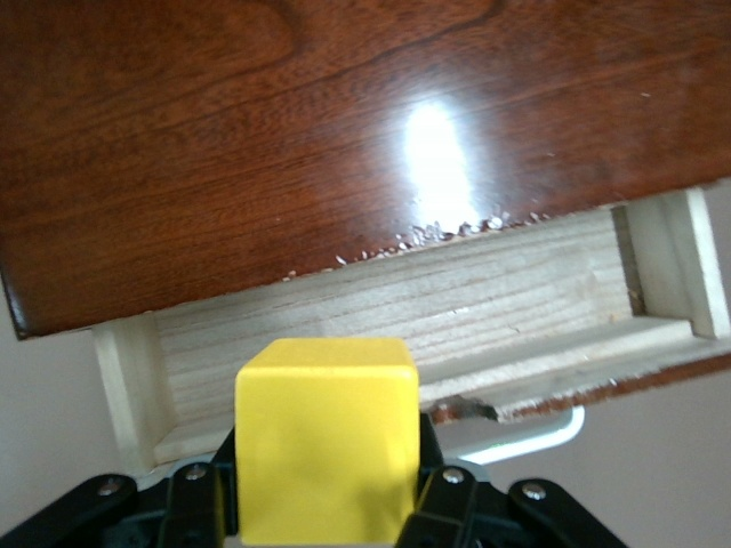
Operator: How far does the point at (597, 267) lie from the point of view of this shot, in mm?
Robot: Approx. 282 mm
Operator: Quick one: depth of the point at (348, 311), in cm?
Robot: Approx. 27.1 cm
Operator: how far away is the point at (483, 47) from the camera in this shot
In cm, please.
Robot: Approx. 19.2 cm
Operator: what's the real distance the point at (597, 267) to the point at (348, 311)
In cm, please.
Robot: Approx. 16.1 cm
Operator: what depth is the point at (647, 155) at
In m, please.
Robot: Approx. 0.196 m
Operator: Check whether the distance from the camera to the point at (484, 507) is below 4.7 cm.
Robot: No
